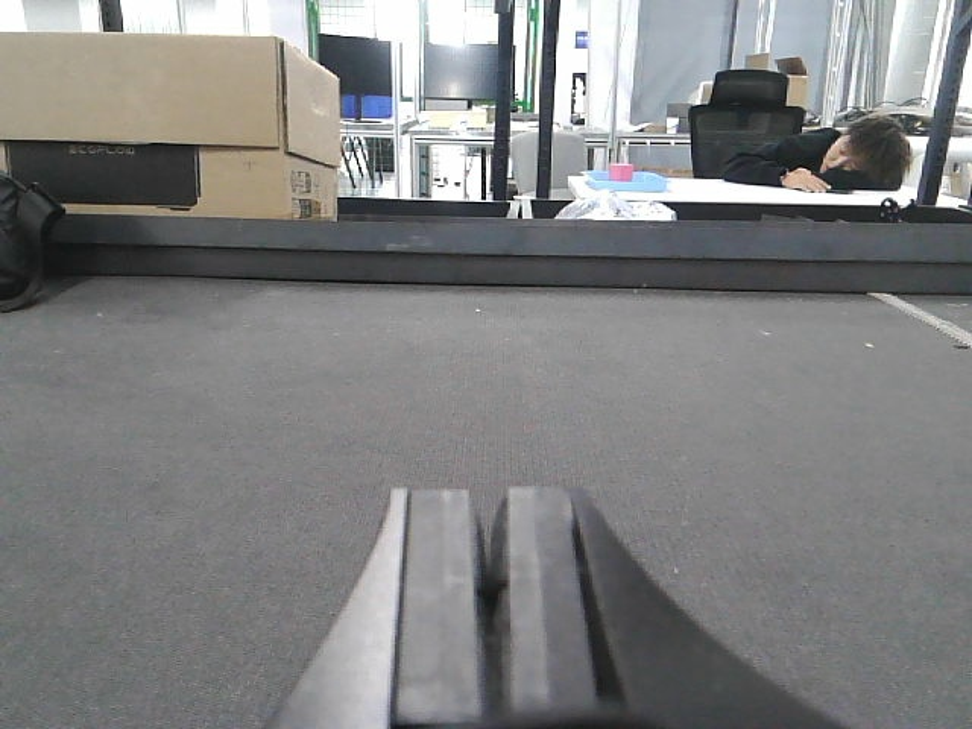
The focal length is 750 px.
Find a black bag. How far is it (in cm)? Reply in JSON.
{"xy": [28, 211], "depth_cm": 82.1}
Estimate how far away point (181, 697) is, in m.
0.29
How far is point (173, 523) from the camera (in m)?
0.41
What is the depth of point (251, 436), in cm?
51.7
